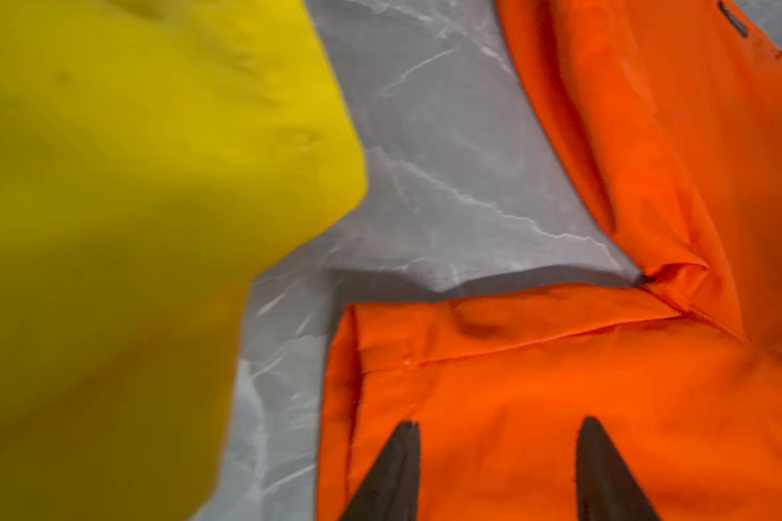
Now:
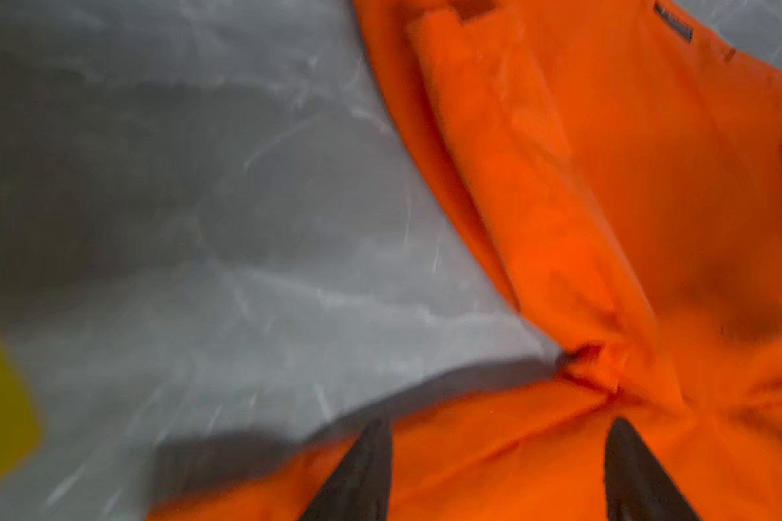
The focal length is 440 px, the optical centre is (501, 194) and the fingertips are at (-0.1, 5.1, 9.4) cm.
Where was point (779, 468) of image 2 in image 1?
out of view
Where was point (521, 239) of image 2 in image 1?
[624, 164]
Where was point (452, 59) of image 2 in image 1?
[585, 7]
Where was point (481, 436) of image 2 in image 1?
[588, 313]
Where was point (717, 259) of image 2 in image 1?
[764, 225]
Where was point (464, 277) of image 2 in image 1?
[564, 202]
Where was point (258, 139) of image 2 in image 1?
[412, 59]
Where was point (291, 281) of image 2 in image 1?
[434, 177]
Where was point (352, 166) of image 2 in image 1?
[481, 94]
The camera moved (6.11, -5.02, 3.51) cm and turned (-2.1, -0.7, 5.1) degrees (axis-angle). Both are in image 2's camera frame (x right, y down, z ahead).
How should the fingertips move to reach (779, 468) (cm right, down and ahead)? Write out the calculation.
In image 1: out of view, so can't triangulate
Depth by eye ~ 26.6 cm
Right of the camera ~ 17.0 cm
Down from the camera ~ 15.6 cm
From the fingertips = (right, down, depth) - fingertips = (17.0, 15.6, 26.6) - (-0.1, 5.1, 9.4) = (17.1, 10.5, 17.2) cm
Would the fingertips close on that exact spot? no
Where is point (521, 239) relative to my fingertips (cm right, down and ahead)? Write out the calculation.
In image 1: (624, 164)
Lens distortion: small
With the camera's turn undone = (624, 164) rotated by (2.1, 0.7, -5.1) degrees = (626, 136)
Disparity in x = 626 - 521 = 105 px
Pixels from centre = 626 - 501 = 125 px
Depth = (focal length * move right - pixels from centre * move ahead) / disparity = (440 * 6.11 - 125 * 3.51) / 105 = (2688.4 - 438.75) / 105 = 2249.65 / 105 = 21.4 cm
Right of the camera = (x - centre x) * depth / focal length = (521 - 501) * 21.4 / 440 = 1.0 cm
Down from the camera = (y - centre y) * depth / focal length = (239 - 194) * 21.4 / 440 = 2.2 cm
From the fingertips = (right, down, depth) - fingertips = (1.0, 2.2, 21.4) - (-0.1, 5.1, 9.4) = (1.1, -2.9, 12.0) cm
Would the fingertips close on that exact spot? no
